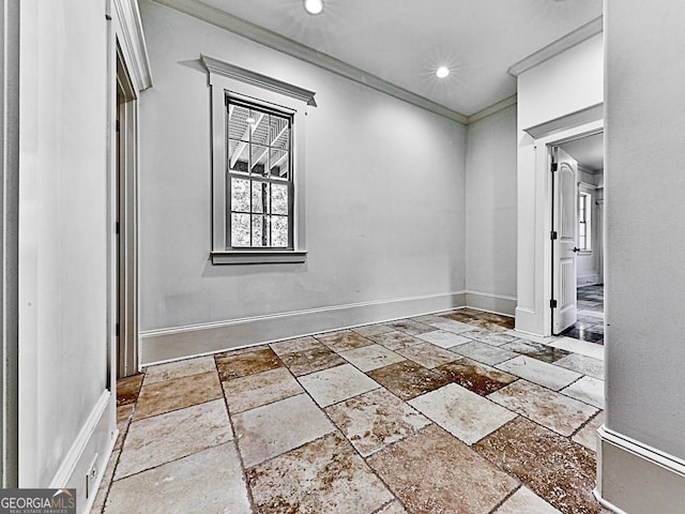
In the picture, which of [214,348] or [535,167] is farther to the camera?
[535,167]

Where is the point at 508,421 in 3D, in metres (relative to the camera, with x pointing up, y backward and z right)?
(-0.95, -1.64, 0.97)

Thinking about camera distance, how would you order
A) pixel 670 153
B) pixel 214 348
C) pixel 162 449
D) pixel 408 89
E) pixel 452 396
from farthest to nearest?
pixel 408 89 → pixel 214 348 → pixel 452 396 → pixel 162 449 → pixel 670 153

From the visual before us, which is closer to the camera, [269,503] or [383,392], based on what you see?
[269,503]

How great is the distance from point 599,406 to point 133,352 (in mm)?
3336

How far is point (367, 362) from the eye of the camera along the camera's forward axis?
8.23ft

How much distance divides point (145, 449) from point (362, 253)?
2769 millimetres

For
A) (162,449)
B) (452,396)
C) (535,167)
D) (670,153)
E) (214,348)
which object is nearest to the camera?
(670,153)

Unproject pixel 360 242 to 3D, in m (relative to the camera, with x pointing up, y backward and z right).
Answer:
(0.19, -3.66, 0.23)

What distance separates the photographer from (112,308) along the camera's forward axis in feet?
4.90

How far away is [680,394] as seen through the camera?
96cm

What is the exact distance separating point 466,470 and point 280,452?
0.87 meters

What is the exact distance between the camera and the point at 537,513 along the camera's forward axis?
106cm

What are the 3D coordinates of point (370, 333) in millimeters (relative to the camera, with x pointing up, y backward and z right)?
(-901, -3330, 334)

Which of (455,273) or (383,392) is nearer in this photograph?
(383,392)

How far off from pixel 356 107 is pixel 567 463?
12.3ft

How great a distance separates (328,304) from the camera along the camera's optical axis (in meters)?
3.39

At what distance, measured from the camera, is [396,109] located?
3959 mm

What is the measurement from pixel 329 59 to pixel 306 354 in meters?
3.30

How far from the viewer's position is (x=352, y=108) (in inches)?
140

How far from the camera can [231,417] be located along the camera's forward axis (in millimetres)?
1706

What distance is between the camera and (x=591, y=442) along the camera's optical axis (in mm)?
1453

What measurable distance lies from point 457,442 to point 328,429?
2.24 feet
